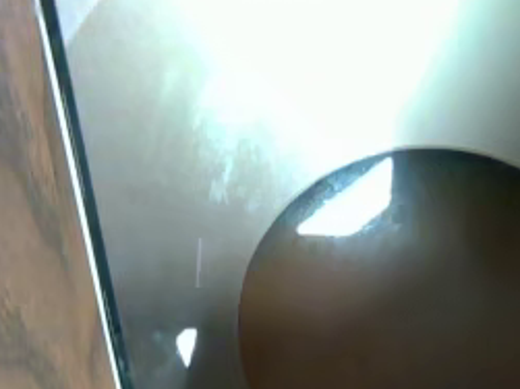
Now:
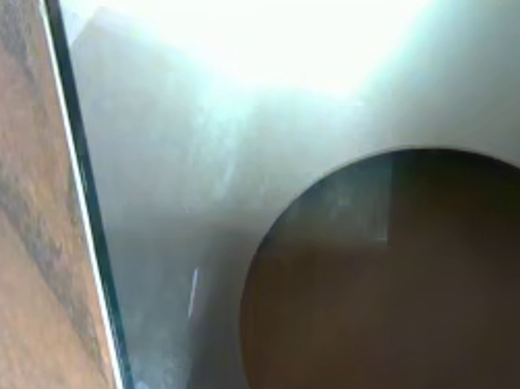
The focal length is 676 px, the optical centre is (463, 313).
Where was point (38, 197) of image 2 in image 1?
[63, 360]
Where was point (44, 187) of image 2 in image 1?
[69, 351]
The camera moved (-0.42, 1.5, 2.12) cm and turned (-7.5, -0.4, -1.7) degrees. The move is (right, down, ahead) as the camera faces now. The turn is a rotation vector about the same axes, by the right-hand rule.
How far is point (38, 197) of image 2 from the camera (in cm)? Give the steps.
In image 1: (63, 360)
Lens distortion: too large to triangulate
Depth by eye: about 17.5 cm
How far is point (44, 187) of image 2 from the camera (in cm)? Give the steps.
In image 1: (69, 351)
Lens distortion: small
With the camera's turn undone = (69, 351) rotated by (7.5, 0.4, 1.7) degrees = (75, 251)
Disparity in y = 251 - 187 = 64 px
Pixels from centre = 251 - 313 = -62 px
Depth = (focal length * move down - pixels from centre * move ahead) / disparity = (676 * 1.5 - (-62) * 2.12) / 64 = (1014 - (-131.44)) / 64 = 1145.44 / 64 = 17.9 cm
